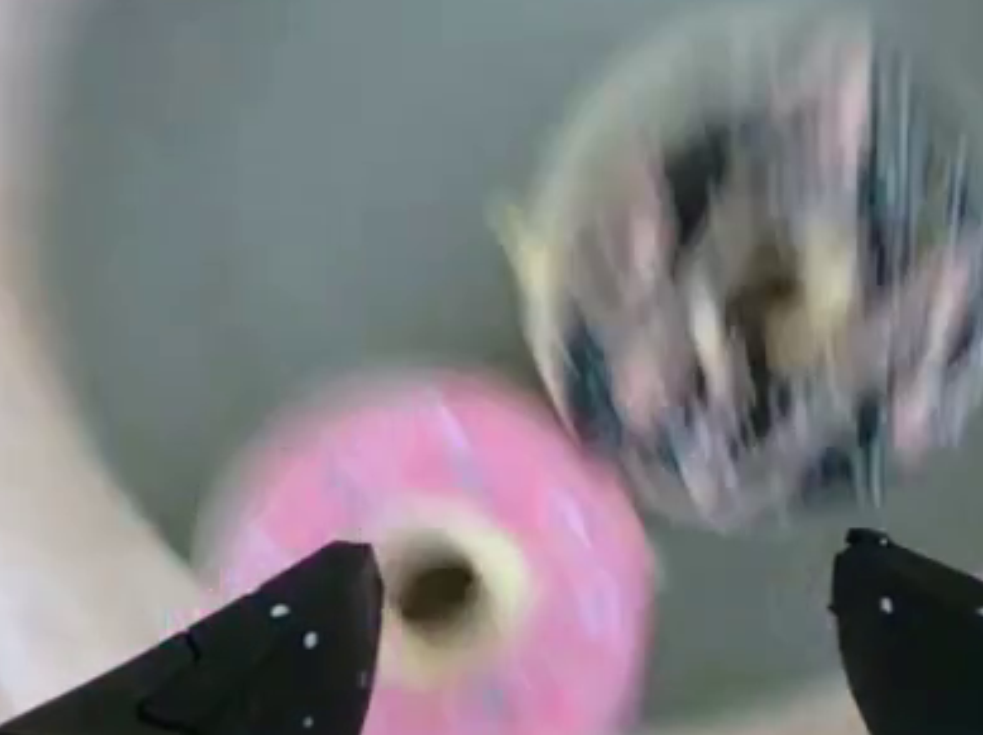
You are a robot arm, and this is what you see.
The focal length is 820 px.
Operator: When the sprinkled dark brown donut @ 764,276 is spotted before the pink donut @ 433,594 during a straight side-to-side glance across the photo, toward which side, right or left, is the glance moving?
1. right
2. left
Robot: 2
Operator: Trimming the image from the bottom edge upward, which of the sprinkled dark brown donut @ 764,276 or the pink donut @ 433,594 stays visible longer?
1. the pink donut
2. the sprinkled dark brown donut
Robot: 2
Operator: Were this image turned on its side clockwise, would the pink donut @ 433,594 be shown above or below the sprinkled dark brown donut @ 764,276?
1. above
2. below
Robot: 1
